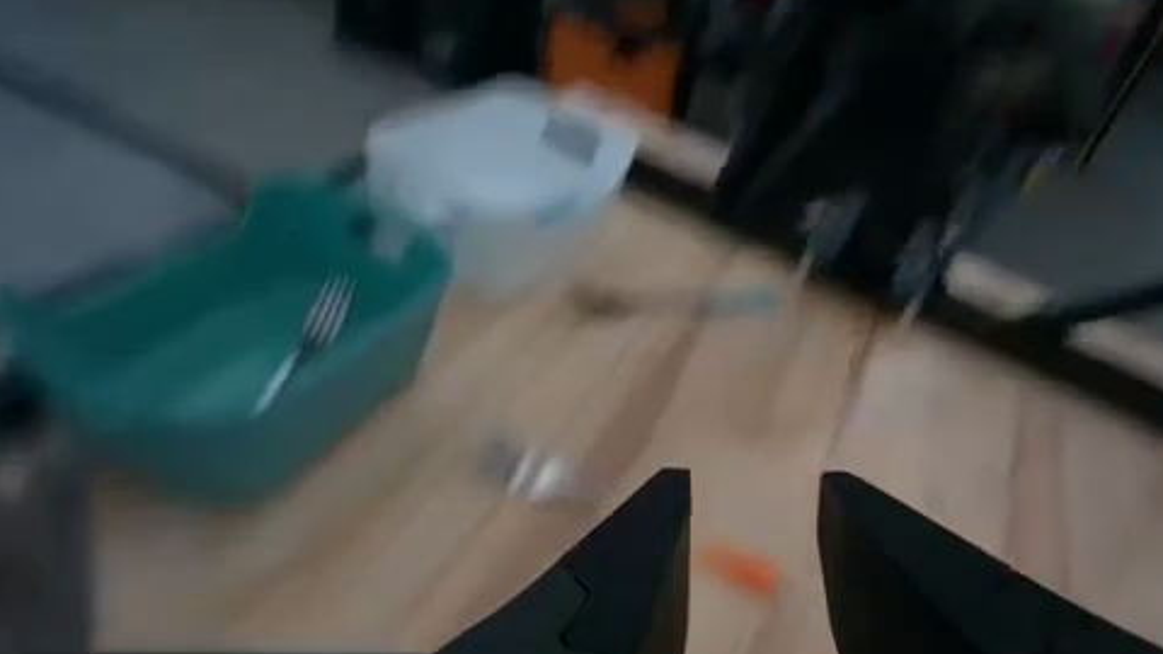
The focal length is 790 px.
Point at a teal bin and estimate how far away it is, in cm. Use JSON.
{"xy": [149, 354], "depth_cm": 44.0}
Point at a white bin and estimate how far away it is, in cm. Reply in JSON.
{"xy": [500, 163], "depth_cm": 70.5}
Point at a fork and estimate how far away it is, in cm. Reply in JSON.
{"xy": [333, 306], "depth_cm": 50.7}
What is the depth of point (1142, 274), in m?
3.380
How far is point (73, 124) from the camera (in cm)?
206.6
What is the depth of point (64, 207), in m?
1.806
